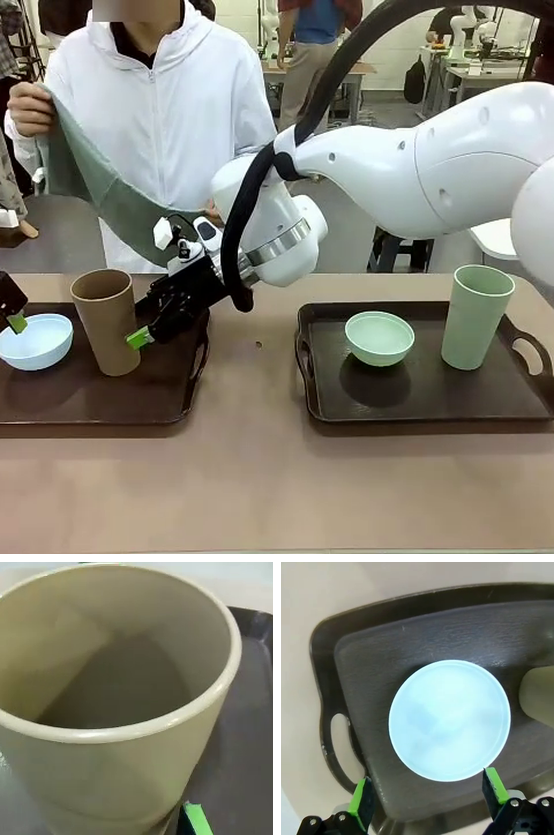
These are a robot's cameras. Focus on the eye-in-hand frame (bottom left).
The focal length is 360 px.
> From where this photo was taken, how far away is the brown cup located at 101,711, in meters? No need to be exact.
0.15 m
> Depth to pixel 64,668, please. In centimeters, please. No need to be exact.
13 cm
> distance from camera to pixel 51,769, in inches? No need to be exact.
3 in
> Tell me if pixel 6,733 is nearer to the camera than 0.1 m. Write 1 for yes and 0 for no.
1
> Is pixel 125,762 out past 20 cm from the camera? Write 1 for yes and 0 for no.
0
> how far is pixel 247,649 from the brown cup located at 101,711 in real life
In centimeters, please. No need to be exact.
24 cm
